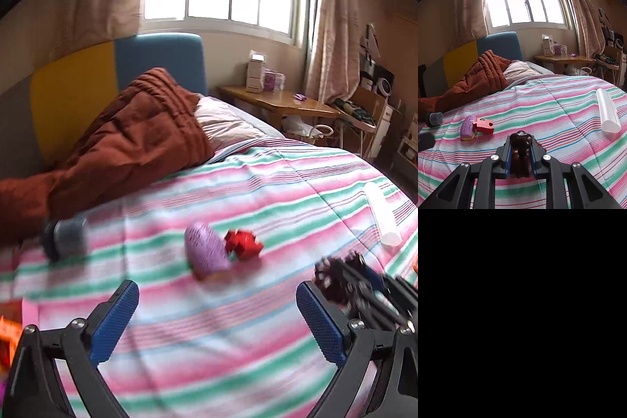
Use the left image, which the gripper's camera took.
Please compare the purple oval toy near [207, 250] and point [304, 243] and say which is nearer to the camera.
the purple oval toy near [207, 250]
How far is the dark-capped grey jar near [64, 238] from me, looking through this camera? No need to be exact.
8 in
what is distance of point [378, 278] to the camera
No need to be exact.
5 in
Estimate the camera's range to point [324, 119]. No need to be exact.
36 in
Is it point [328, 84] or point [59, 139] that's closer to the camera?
point [59, 139]
